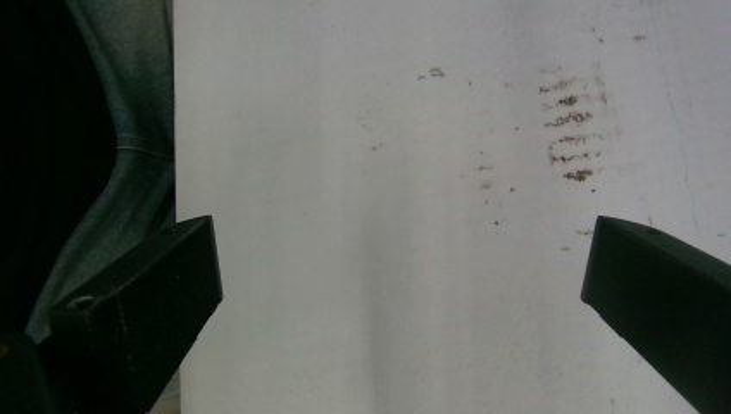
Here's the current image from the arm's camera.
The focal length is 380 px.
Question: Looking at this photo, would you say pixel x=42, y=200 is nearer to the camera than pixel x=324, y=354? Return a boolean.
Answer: False

